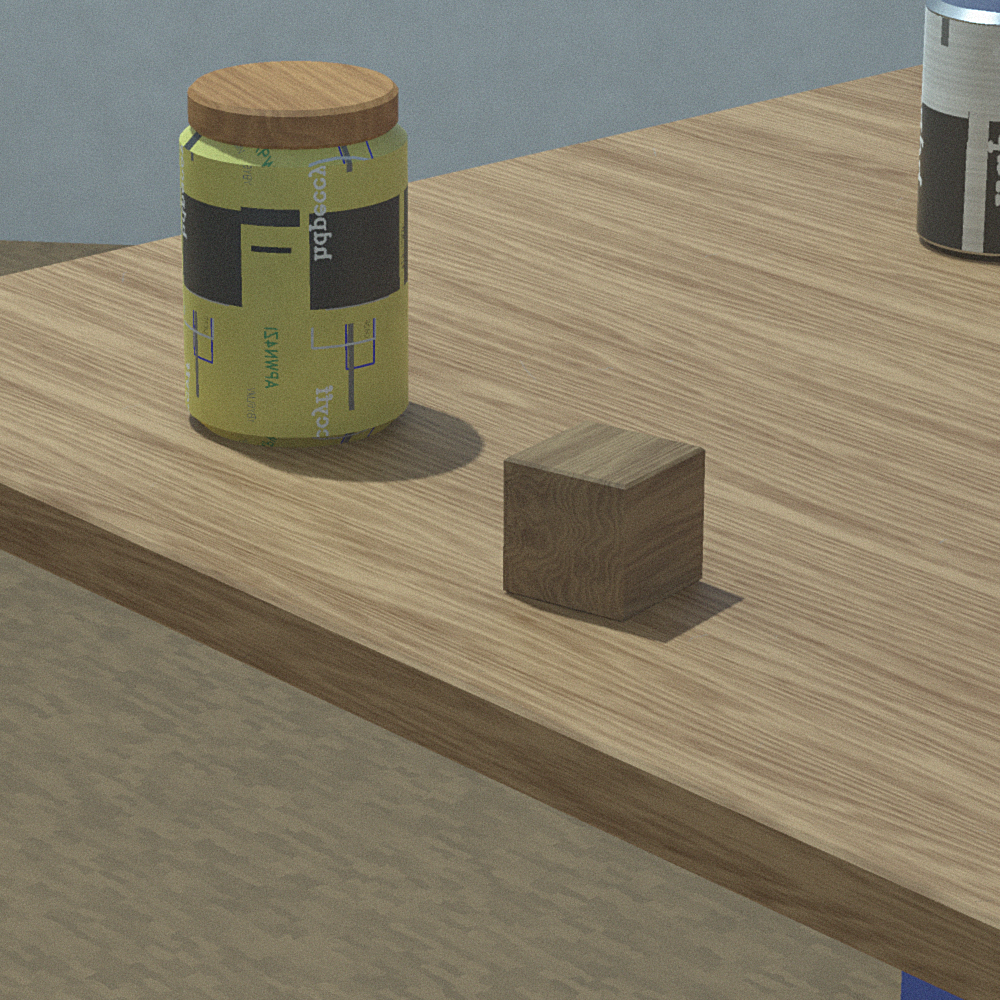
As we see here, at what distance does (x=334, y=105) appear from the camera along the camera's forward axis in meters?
1.46

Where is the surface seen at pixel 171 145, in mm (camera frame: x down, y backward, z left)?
(-433, -4864, 401)

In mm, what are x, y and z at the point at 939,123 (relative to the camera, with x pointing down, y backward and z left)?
(-163, -1720, -190)

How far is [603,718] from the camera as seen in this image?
1257mm

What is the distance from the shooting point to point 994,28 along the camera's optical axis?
169.0cm

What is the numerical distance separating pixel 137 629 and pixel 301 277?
2.29 m

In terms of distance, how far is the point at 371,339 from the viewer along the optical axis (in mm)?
1489

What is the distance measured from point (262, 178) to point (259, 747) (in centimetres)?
204.7

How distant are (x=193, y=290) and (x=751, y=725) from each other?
34.3cm

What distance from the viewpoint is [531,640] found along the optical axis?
131.8 cm

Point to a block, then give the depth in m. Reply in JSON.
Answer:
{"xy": [603, 520], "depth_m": 1.324}

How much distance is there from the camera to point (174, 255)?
1733 millimetres

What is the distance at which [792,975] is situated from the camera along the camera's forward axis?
306.8 cm

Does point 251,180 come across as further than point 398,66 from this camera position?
No

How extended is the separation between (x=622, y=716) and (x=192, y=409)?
1.031ft

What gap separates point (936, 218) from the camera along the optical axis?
1734 mm

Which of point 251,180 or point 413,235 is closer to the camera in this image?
point 251,180

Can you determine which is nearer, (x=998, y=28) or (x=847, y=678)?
(x=847, y=678)
